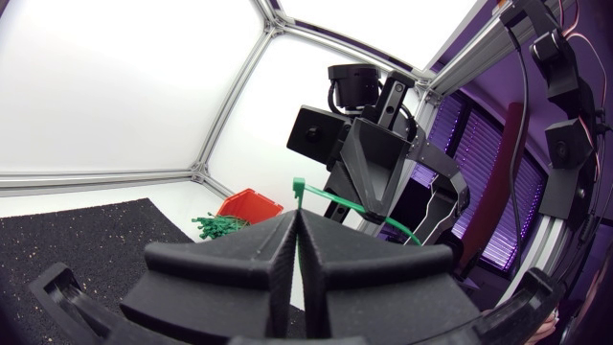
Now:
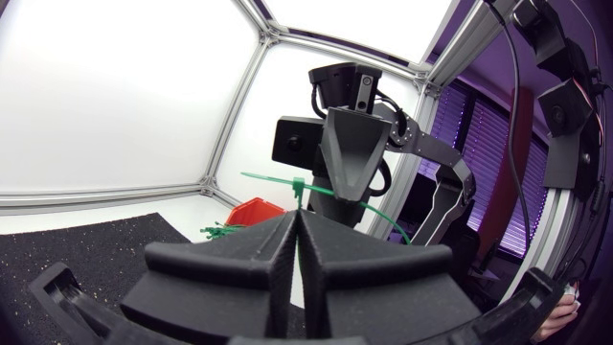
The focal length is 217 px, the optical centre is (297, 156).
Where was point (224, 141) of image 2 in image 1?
[219, 128]
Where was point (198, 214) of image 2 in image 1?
[188, 200]
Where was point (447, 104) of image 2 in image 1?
[442, 111]
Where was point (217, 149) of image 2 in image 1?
[212, 136]
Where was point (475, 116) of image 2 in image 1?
[469, 126]
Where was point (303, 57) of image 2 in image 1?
[307, 50]
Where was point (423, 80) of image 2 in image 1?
[425, 87]
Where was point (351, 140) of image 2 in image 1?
[375, 153]
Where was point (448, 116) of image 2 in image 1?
[442, 122]
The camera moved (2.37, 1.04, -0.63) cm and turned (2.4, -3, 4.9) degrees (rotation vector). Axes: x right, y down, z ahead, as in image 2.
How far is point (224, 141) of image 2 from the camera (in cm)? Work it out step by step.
Same point in image 1: (219, 128)
Lens distortion: small
With the camera's turn undone = (219, 128) rotated by (-2.4, 3, -4.9) degrees = (230, 144)
Parallax in x = 230 - 224 = 6 px, too small to triangulate
Depth by eye ~ 90.4 cm
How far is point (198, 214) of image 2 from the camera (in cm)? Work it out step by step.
Same point in image 1: (188, 200)
Lens distortion: too large to triangulate
Depth by eye ~ 68.5 cm
